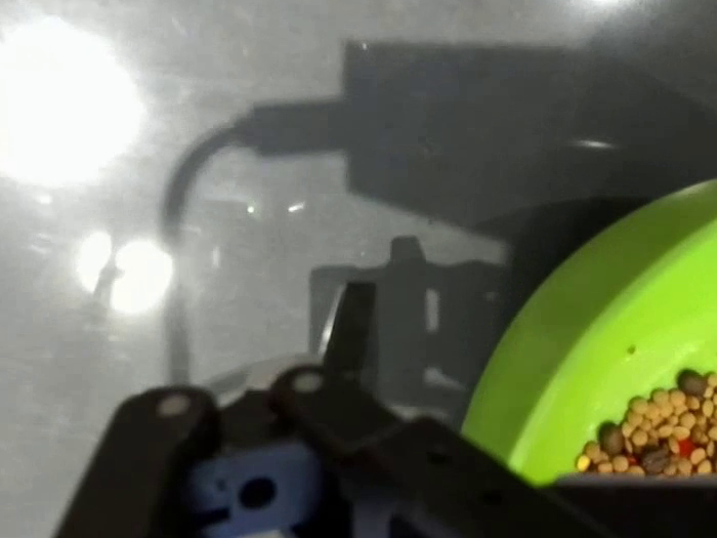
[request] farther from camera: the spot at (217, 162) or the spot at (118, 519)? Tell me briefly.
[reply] It would be the spot at (217, 162).
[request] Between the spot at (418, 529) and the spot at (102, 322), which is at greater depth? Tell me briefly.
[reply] The spot at (102, 322), it's more distant.
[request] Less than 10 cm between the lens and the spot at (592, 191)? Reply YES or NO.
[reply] NO
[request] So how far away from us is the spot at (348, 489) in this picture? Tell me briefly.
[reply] It's 9.8 cm away.
